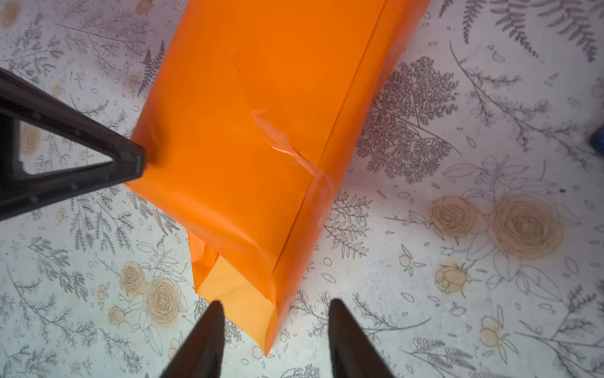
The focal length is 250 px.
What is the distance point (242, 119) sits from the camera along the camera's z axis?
136mm

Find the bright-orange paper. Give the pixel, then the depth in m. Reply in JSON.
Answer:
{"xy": [271, 106], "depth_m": 0.134}

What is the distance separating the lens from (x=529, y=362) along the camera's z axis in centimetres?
18.2

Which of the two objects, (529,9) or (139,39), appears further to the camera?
(139,39)

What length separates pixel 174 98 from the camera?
146 millimetres

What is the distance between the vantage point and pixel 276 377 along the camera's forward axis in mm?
209

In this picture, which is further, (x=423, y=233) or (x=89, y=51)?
(x=89, y=51)

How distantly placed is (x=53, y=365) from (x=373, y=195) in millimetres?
361

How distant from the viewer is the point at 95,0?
268mm

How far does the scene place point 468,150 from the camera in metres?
0.19

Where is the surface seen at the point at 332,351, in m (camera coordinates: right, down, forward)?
(0.010, 0.053, 0.095)

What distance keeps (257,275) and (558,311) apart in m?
0.19

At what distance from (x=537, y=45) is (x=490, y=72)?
0.03m

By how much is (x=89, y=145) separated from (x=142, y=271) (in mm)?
164

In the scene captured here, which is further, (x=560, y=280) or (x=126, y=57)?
(x=126, y=57)

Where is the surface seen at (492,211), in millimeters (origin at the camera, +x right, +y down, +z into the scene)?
(128, 13, 188)

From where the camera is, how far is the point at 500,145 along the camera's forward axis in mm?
188

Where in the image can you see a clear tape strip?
(295, 154)

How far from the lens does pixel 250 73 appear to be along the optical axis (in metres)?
0.14
